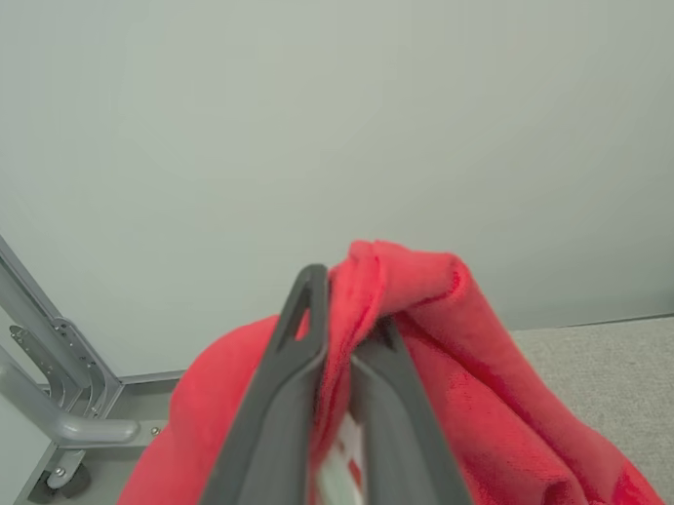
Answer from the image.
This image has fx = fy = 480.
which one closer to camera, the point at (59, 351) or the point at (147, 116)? point at (147, 116)
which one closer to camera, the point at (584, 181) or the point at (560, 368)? point at (560, 368)
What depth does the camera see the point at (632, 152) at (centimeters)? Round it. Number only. 55
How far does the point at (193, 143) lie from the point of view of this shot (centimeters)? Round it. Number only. 59
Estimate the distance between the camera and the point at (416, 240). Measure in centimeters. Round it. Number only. 65
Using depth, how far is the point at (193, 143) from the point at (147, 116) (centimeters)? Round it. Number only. 6
